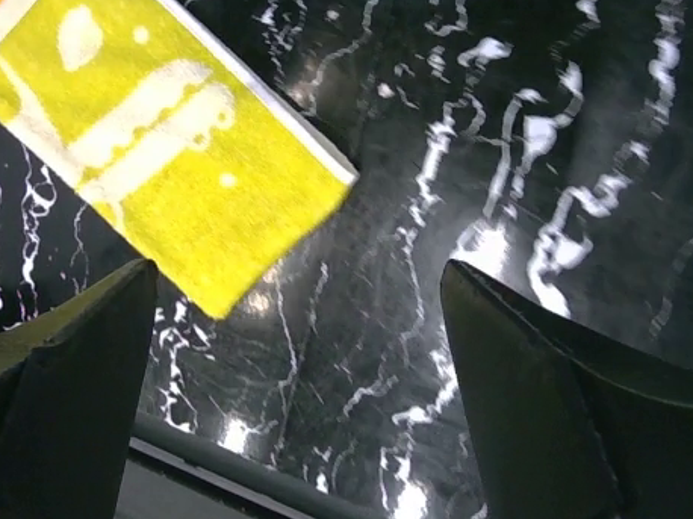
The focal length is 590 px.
Q1. If we only count the gripper's forward direction, how far is the bright yellow towel at [94, 67] from the fingertips? A rough figure will do. Answer in a sentence.
A1. The approach depth from the fingertips to the bright yellow towel at [94, 67] is about 20 centimetres.

Q2. What lateral offset do the fingertips have to make up to be aligned with the bright yellow towel at [94, 67]? A rough figure will do. Answer in a sentence.
A2. Relative to the jaws, the side-to-side position of the bright yellow towel at [94, 67] is 12 centimetres left.

